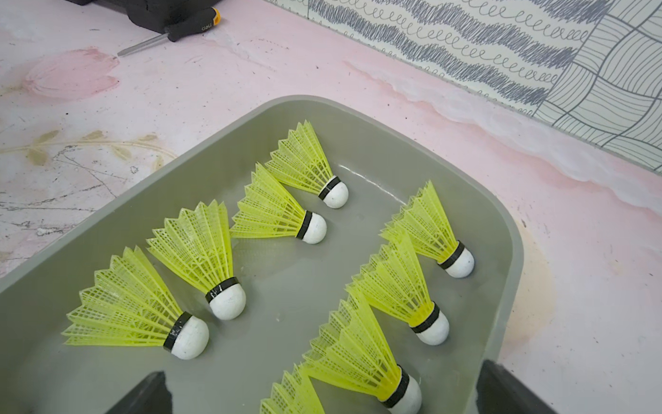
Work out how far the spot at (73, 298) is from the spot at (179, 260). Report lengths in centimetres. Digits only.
7.7
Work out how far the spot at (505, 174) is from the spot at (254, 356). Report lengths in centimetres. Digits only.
33.3
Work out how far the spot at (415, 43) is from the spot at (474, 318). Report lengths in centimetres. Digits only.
42.5
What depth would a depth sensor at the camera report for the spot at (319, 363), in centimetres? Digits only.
19.2
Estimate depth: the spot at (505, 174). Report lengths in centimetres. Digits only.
38.5
